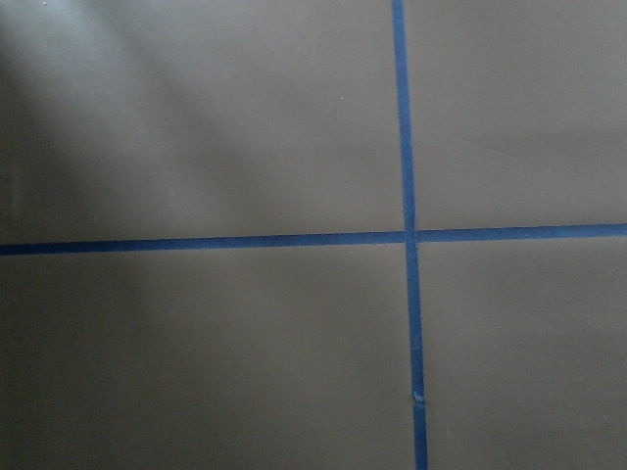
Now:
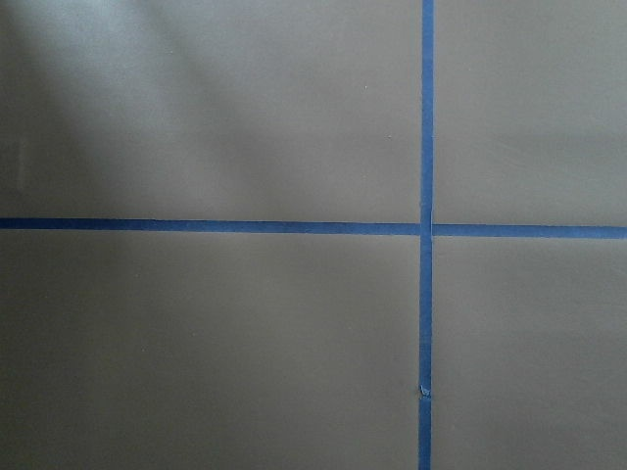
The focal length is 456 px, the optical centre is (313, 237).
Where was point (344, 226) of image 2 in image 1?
[329, 237]
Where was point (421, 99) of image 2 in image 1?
[399, 106]
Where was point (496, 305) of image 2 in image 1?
[484, 308]
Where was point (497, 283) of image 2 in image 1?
[484, 286]
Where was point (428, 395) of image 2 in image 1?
[422, 401]
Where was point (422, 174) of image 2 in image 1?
[404, 181]
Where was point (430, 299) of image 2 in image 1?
[418, 305]
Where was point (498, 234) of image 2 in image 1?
[483, 237]
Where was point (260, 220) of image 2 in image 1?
[246, 236]
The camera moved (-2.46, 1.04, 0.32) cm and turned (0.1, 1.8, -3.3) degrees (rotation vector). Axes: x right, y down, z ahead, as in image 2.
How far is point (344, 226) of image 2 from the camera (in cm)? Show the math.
Same point in image 1: (329, 237)
Lens distortion: small
Corrected for the turn = (329, 237) rotated by (-0.1, -1.8, 3.3) degrees = (315, 238)
Parallax in x = 315 − 344 = -29 px
Pixels from centre = 315 − 313 = 2 px
Depth = (focal length × move right − pixels from centre × move ahead) ÷ parallax = (456 × (-2.46) − 2 × 0.32) ÷ (-29) = (-1121.76 − 0.64) ÷ (-29) = -1122.4 ÷ (-29) = 38.7 cm
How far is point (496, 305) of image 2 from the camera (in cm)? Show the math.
Same point in image 1: (484, 308)
Lens distortion: small
Corrected for the turn = (484, 308) rotated by (-0.1, -1.8, 3.3) degrees = (464, 317)
Parallax in x = 464 − 496 = -32 px
Pixels from centre = 464 − 313 = 151 px
Depth = (focal length × move right − pixels from centre × move ahead) ÷ parallax = (456 × (-2.46) − 151 × 0.32) ÷ (-32) = (-1121.76 − 48.32) ÷ (-32) = -1170.08 ÷ (-32) = 36.6 cm
